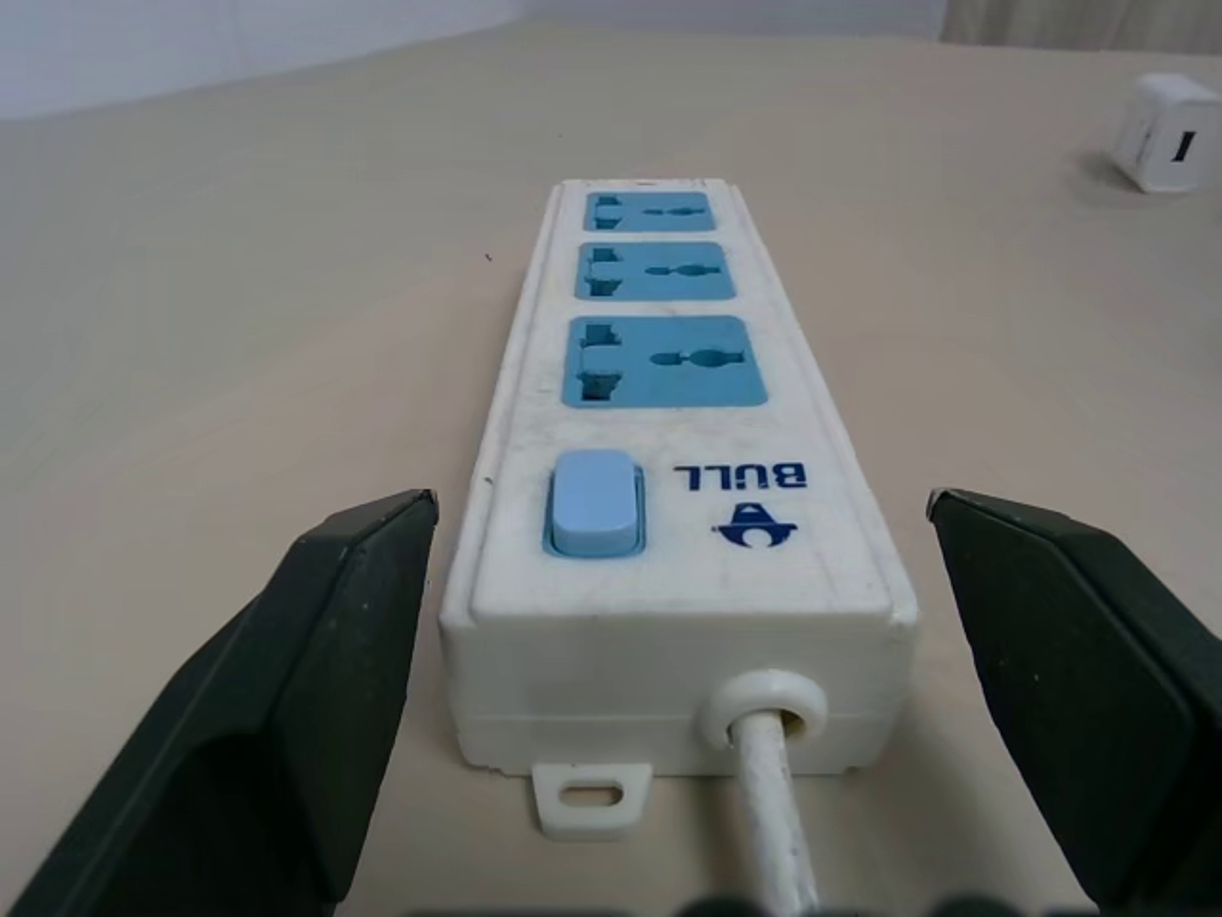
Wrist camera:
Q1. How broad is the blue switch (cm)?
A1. 1.2 centimeters

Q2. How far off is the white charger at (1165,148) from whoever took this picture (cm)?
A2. 29.0 centimeters

